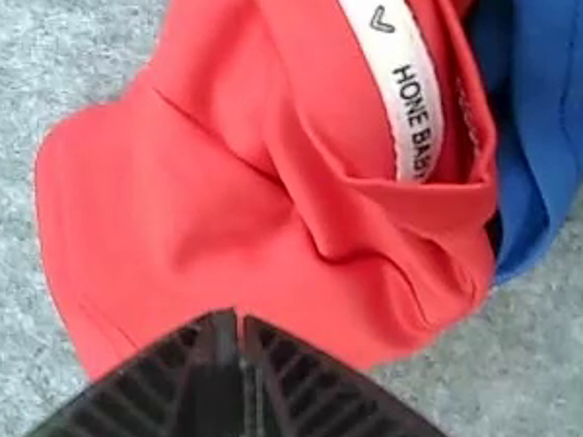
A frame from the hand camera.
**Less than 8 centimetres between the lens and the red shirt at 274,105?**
Nope

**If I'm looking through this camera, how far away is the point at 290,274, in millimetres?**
193 millimetres

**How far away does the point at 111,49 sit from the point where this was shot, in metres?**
0.22 metres

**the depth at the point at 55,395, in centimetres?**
25 centimetres

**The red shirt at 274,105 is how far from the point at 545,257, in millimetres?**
90 millimetres

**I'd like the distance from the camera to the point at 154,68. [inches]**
7 inches

